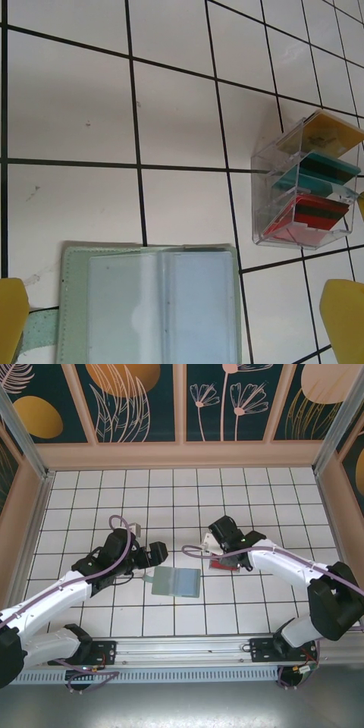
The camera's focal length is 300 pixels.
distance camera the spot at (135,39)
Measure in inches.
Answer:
10.7 inches
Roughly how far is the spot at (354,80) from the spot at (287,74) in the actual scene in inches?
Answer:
7.4 inches
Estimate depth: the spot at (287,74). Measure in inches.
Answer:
15.8 inches
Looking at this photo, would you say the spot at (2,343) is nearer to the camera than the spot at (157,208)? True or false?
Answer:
true
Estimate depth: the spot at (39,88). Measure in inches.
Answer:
8.4 inches
